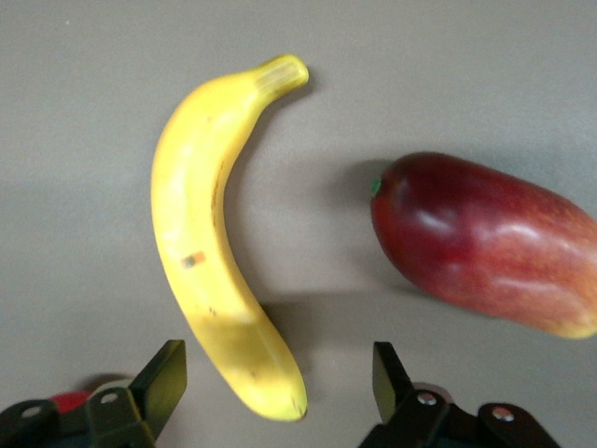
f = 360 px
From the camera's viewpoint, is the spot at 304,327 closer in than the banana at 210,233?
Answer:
No
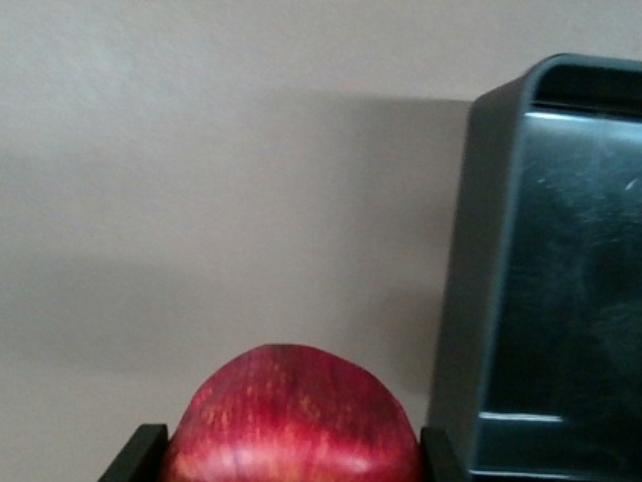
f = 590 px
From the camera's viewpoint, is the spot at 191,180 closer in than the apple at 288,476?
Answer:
No
